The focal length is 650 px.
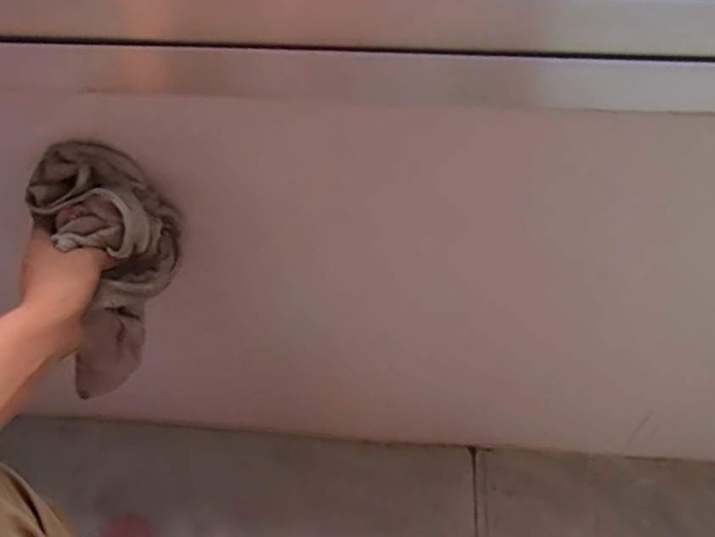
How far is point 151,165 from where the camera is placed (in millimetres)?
636

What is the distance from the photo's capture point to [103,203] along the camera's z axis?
22.31 inches

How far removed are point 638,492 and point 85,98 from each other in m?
0.91

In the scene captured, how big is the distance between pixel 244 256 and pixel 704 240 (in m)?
0.77

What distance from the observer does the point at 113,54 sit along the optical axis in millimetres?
492

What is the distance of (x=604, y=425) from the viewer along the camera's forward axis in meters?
1.24

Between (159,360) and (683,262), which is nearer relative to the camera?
(159,360)

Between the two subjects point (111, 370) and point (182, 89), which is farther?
point (111, 370)

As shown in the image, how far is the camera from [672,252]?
110.0 cm

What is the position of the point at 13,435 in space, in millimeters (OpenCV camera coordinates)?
(-496, 240, 941)

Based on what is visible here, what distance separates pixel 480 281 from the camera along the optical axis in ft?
3.39

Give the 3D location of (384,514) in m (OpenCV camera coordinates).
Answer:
(0.039, 0.356, 0.945)

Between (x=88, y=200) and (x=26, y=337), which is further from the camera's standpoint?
(x=88, y=200)

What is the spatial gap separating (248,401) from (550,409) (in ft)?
1.80

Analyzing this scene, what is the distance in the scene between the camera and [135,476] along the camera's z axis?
97.2 cm

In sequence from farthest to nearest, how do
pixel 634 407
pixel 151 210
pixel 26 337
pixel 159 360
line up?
pixel 634 407 → pixel 159 360 → pixel 151 210 → pixel 26 337

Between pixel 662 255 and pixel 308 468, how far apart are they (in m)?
0.68

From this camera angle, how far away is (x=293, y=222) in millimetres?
844

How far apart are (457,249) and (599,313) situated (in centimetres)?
32.0

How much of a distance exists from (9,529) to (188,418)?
507mm

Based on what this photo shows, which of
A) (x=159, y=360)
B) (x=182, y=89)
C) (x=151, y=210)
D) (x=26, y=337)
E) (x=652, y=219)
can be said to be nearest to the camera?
(x=26, y=337)

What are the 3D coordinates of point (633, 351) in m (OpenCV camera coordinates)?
(0.495, 0.149, 1.175)

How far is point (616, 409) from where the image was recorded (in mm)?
1232
